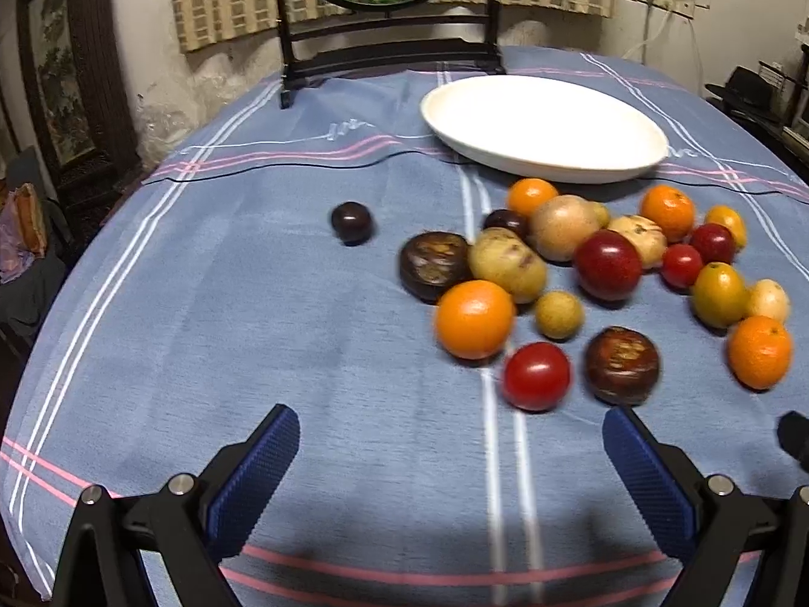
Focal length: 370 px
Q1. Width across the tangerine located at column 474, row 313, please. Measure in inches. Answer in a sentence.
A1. Edge to edge, the tangerine located at column 474, row 313 spans 1.4 inches.

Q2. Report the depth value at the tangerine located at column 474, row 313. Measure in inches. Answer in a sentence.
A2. The photo places the tangerine located at column 474, row 313 at a depth of 6.5 inches.

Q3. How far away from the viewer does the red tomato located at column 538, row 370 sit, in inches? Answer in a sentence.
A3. The estimated depth of the red tomato located at column 538, row 370 from the camera is 6.0 inches.

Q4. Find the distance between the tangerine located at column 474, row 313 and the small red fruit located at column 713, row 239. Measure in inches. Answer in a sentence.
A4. The real-world distance between the tangerine located at column 474, row 313 and the small red fruit located at column 713, row 239 is approximately 7.2 inches.

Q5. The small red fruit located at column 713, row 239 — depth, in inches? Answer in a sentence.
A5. From the lens, the small red fruit located at column 713, row 239 is about 8.2 inches away.

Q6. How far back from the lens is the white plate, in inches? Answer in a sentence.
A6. Looking through the camera, the white plate is about 14.5 inches away.

